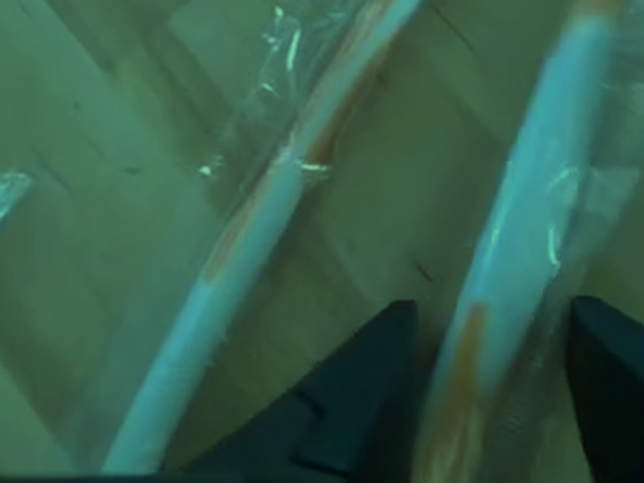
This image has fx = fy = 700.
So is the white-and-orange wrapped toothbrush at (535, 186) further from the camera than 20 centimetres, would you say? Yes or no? no
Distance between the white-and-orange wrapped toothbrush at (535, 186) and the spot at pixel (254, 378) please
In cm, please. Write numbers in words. five centimetres
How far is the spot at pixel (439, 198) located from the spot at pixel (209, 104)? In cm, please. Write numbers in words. four centimetres
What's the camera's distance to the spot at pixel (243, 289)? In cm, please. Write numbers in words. eleven centimetres
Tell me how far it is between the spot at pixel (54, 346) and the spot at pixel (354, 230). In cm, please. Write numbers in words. five centimetres
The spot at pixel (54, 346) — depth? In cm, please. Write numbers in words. twelve centimetres
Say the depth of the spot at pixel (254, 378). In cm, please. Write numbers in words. twelve centimetres
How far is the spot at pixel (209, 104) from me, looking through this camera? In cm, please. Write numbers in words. twelve centimetres
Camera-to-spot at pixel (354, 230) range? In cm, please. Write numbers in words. eleven centimetres
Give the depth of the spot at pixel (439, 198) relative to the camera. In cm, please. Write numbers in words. eleven centimetres
